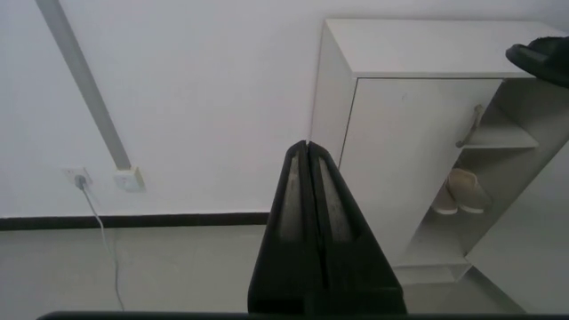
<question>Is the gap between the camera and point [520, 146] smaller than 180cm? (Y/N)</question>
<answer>Y</answer>
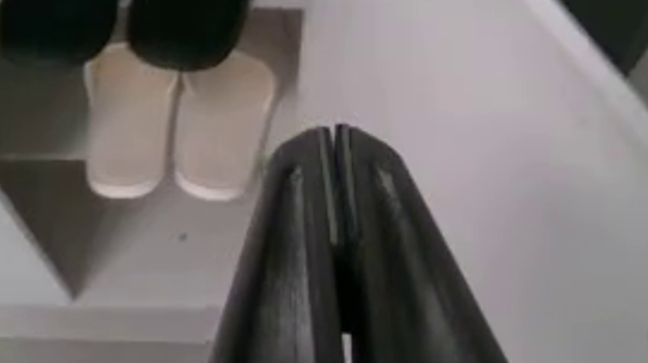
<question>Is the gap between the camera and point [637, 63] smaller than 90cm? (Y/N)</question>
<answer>Y</answer>
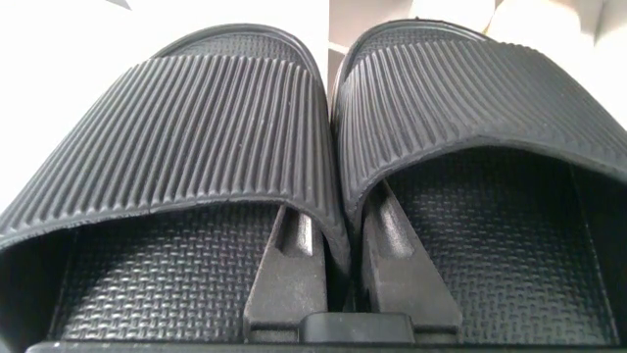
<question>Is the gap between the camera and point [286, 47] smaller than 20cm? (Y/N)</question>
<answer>Y</answer>
